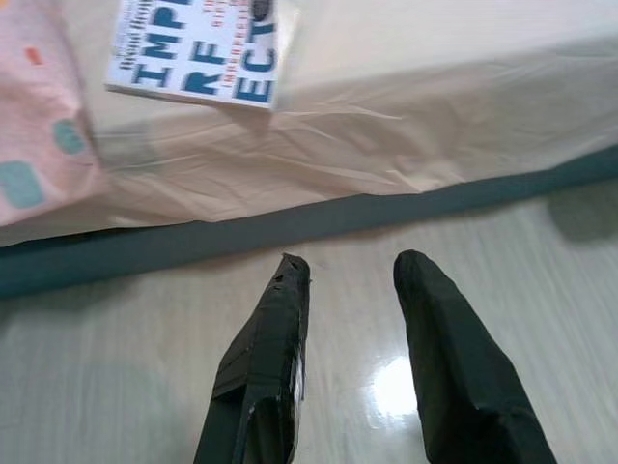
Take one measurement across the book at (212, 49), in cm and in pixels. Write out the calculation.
True size ~ 21.2 cm
Endpoints: (113, 41), (283, 55)
Apparent size = sqrt((283 - 113)**2 + (55 - 41)**2) = 171 px
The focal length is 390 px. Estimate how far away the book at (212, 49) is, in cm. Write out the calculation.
Distance from the camera = focal length * true size / apparent size = 390 * 21.2 / 171 = 48.4 cm
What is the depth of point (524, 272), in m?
0.775
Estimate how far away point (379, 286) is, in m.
0.778
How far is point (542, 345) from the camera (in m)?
0.713
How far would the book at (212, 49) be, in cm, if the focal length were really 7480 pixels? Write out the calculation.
Distance from the camera = focal length * true size / apparent size = 7480 * 21.2 / 171 = 927.3 cm
